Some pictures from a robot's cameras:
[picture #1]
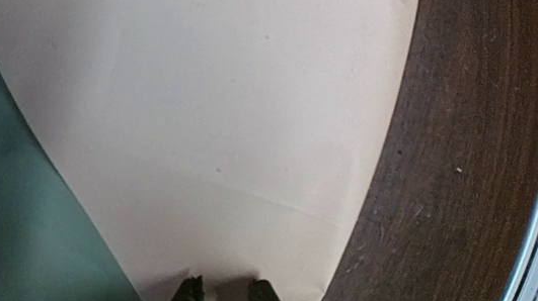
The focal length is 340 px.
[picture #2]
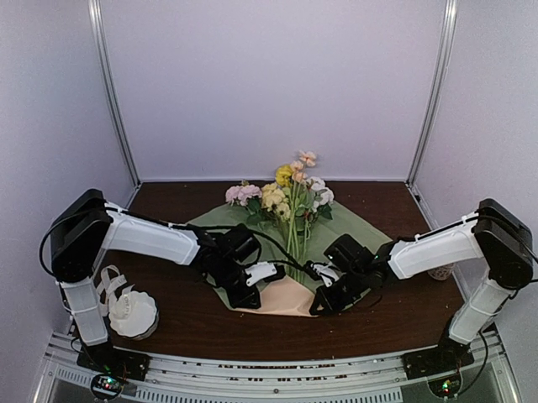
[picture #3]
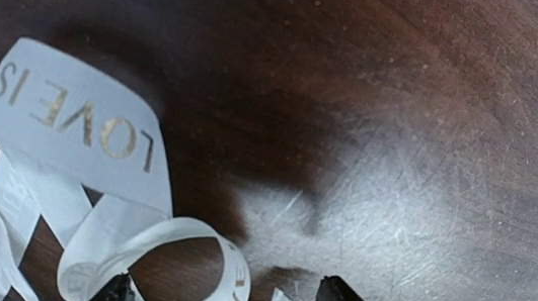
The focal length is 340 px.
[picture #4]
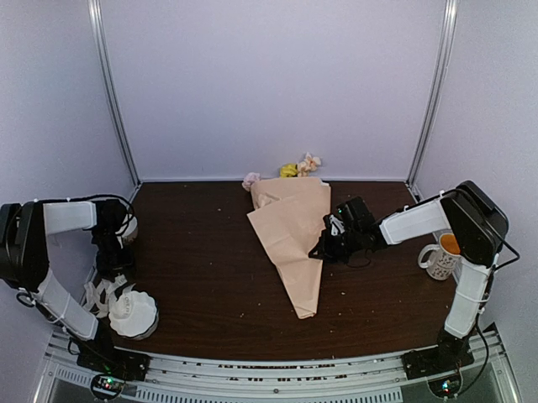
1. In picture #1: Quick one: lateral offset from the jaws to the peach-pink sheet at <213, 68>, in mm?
left by 3
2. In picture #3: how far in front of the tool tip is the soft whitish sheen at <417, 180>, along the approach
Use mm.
16
